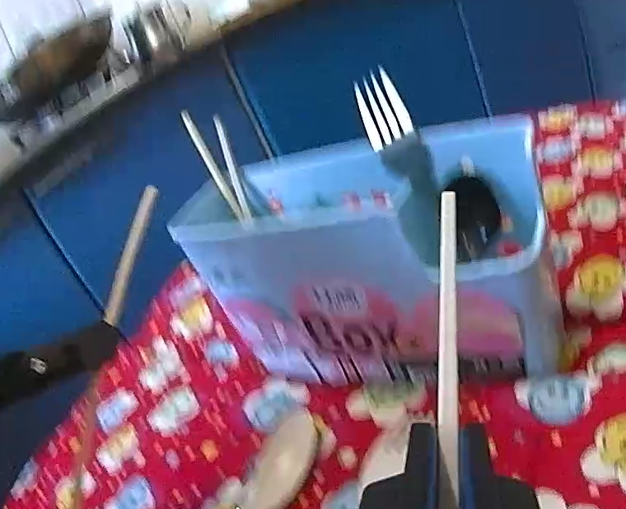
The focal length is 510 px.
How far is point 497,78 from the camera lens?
999mm

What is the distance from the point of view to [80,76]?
0.87m

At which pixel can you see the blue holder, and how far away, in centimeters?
(359,266), 21.6 centimeters

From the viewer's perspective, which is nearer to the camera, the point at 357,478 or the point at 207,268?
the point at 357,478

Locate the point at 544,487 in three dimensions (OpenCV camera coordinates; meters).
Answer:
(0.087, 0.091, 0.165)

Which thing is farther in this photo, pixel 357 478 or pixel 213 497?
pixel 213 497

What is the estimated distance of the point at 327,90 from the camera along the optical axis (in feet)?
2.81

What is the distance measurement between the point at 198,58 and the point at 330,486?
702mm

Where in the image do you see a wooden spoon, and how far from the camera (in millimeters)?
(284, 463), 231 millimeters

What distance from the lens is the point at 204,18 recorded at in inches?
46.55

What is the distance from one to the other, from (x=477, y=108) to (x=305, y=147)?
393 millimetres

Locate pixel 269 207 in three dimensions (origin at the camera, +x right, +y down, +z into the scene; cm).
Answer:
(-2.7, -2.8, 30.6)

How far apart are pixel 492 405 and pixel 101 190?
698 millimetres

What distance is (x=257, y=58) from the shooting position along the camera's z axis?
2.579ft

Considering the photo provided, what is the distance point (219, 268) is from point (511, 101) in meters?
0.97

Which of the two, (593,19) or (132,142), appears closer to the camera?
(132,142)

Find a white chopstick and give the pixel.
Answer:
(449, 315)

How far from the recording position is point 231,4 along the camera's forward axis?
2.798ft

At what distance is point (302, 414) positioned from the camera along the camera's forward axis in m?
0.25

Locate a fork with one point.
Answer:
(385, 112)

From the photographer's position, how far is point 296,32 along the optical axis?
0.80 metres
